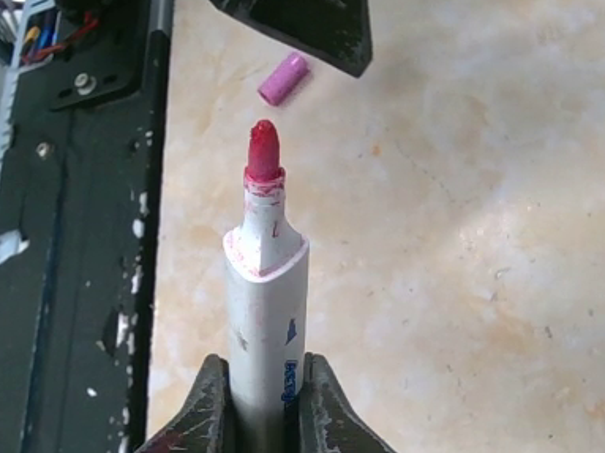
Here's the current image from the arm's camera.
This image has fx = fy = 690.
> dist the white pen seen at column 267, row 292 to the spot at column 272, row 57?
The distance separating the white pen seen at column 267, row 292 and the spot at column 272, row 57 is roughly 32.9 cm.
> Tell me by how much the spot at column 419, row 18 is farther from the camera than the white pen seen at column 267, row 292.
Taking the white pen seen at column 267, row 292 as the reference, the spot at column 419, row 18 is farther away by 28.2 cm.
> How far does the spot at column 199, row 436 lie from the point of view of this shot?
The camera is separated from the spot at column 199, row 436 by 9.5 cm.
